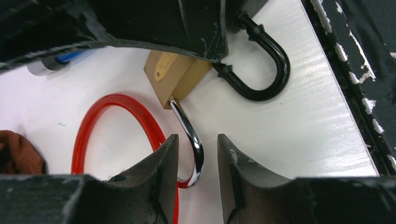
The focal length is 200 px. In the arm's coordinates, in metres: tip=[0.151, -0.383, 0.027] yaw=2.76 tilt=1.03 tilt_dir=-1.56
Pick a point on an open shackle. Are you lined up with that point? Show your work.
Open shackle: pixel (268, 70)
Where the gripper would land if lowered straight down: (199, 137)
Offset right in the picture ~ 0.048 m
Offset up in the picture ~ 0.047 m
Picture right, in the arm's axes = (cos(yaw), sin(yaw)) = (cos(2.76), sin(2.76)) = (-0.928, 0.372)
Picture up, in the arm's axes = (-sin(yaw), cos(yaw)) = (-0.372, -0.928)
Move = offset right * picture right + offset up * picture up = 0.048 * (-0.928, 0.372) + 0.047 * (-0.372, -0.928) = (-0.062, -0.026) m
New position = tip + move = (0.151, -0.383) + (-0.062, -0.026) = (0.089, -0.409) m
Distance to move = sqrt((-0.062)**2 + (-0.026)**2) = 0.067 m
Lined up (within 0.02 m)? 0.067 >= 0.02, so no
